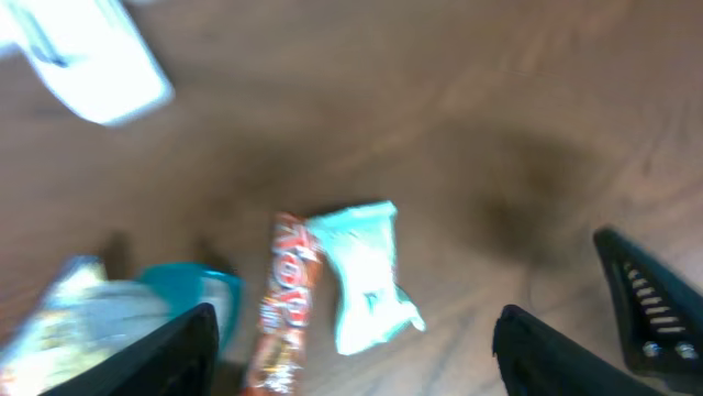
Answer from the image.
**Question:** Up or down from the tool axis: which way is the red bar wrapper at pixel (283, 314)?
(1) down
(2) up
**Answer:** 1

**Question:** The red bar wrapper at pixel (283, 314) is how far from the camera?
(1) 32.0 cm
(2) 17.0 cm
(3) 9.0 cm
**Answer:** 1

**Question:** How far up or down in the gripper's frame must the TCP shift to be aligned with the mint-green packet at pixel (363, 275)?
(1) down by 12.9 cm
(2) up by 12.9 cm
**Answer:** 1

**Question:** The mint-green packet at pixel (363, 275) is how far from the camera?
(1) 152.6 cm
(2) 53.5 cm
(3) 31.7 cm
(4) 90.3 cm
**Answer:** 3

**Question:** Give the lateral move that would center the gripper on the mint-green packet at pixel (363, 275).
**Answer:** right by 0.9 cm

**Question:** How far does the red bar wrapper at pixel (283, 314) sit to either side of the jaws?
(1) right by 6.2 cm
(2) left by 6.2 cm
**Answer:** 2

